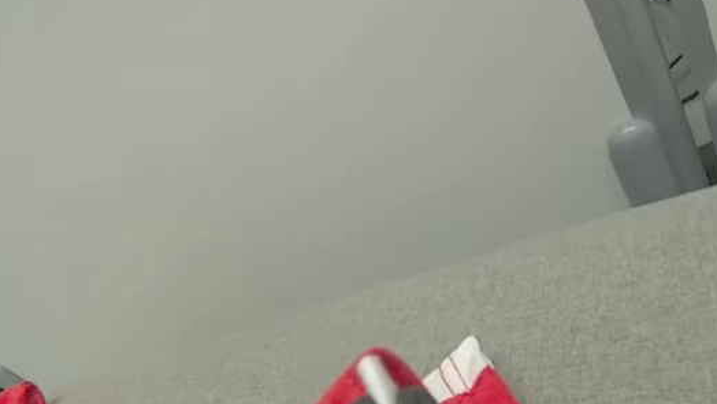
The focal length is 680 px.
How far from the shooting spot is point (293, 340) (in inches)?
13.70

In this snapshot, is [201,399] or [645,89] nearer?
[201,399]

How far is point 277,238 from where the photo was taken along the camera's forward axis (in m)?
0.705

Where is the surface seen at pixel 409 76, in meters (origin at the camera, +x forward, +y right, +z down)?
(0.555, 0.040, -0.095)

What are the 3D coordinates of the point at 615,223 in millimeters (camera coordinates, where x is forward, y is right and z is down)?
(281, 106, 9)

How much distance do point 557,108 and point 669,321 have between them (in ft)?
1.144

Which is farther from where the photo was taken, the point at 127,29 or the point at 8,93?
the point at 8,93

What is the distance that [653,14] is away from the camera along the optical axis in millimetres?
494

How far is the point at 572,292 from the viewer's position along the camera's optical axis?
0.255 meters

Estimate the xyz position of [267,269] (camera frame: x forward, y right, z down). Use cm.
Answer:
(73.8, -9.9, 7.3)

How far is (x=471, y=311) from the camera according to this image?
0.921 ft

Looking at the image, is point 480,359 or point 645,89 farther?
point 645,89

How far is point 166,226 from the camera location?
731mm

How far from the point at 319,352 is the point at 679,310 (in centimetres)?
16.8

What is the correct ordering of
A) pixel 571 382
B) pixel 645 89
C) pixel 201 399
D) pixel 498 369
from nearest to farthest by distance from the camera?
1. pixel 571 382
2. pixel 498 369
3. pixel 201 399
4. pixel 645 89

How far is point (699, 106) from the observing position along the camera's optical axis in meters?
0.522

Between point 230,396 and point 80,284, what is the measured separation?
56.9 cm

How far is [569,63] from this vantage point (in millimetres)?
521

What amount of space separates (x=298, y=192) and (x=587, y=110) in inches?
10.57

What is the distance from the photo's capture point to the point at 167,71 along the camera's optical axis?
1.982 feet

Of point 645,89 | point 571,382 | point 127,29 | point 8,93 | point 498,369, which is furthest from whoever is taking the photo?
point 8,93

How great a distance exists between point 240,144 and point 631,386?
487 millimetres

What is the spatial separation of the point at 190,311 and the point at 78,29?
0.348m
